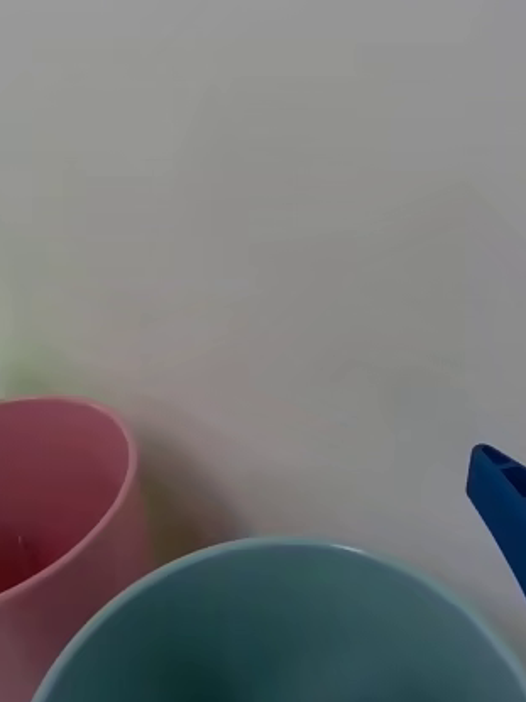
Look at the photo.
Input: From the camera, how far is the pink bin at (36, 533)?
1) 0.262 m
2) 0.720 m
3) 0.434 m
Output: 3)
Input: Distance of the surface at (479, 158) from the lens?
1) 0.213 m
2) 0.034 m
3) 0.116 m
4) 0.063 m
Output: 1)
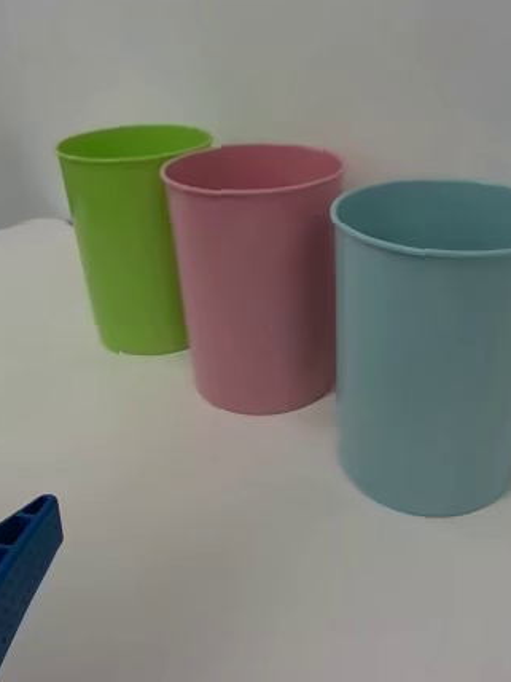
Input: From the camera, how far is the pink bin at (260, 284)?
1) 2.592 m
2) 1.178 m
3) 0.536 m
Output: 3)
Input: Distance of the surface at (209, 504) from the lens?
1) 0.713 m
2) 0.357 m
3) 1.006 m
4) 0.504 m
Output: 4)
